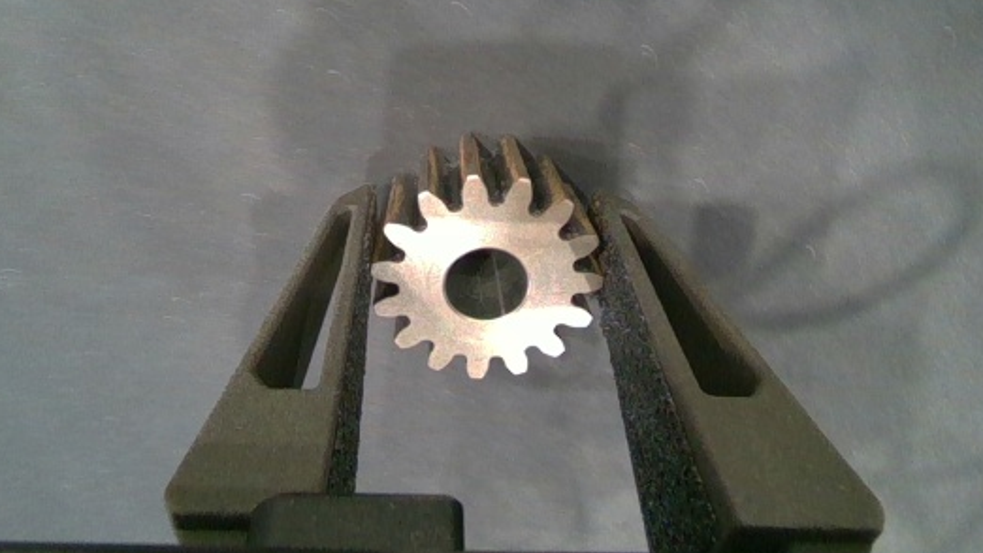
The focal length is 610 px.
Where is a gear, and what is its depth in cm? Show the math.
Location: (531, 243)
Endpoints: (480, 143), (490, 359)
Span in the image = √((490 - 480)² + (359 - 143)²) = 216 px
True span ≈ 4.3 cm
Depth = focal length · true span / span in the image = 610 · 4.3 / 216 = 12.1 cm
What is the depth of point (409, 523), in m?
0.060
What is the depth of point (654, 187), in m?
0.128
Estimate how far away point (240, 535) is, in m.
0.065
